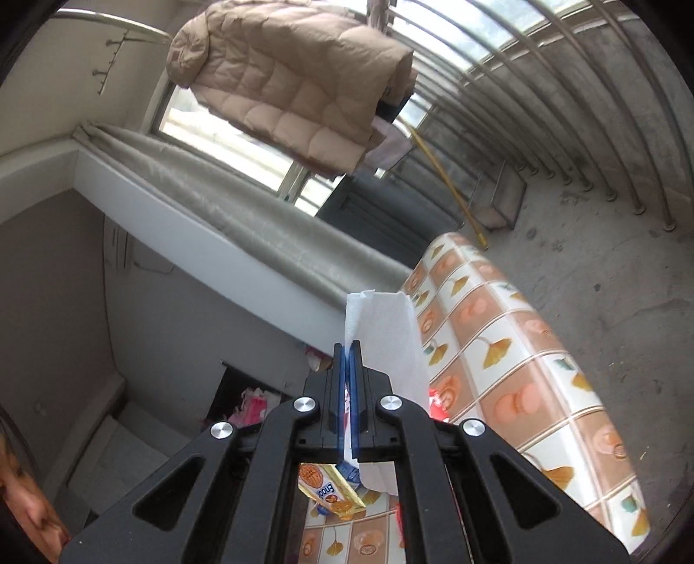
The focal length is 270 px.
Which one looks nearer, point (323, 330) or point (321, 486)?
point (321, 486)

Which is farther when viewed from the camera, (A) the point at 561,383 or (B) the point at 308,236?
(B) the point at 308,236

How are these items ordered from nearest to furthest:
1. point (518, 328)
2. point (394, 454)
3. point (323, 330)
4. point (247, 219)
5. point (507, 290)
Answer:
point (394, 454) → point (518, 328) → point (507, 290) → point (247, 219) → point (323, 330)

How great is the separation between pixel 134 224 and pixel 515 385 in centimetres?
165.0

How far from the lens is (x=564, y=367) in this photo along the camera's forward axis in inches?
8.60

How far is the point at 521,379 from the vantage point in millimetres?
252

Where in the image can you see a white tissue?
(386,334)

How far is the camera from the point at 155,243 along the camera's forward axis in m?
1.140

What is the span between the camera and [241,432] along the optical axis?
0.065 meters

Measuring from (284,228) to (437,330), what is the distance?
2.852 ft

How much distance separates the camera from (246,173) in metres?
1.842

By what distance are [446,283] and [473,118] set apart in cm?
117.5

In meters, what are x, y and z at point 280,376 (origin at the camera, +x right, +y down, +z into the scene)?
(-0.612, 0.857, 2.397)

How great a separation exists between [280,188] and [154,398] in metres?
3.314

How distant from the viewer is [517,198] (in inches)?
43.72

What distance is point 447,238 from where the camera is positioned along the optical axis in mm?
682

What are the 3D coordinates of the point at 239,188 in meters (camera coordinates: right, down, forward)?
(-0.480, -0.450, 1.096)

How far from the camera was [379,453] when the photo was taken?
0.064m
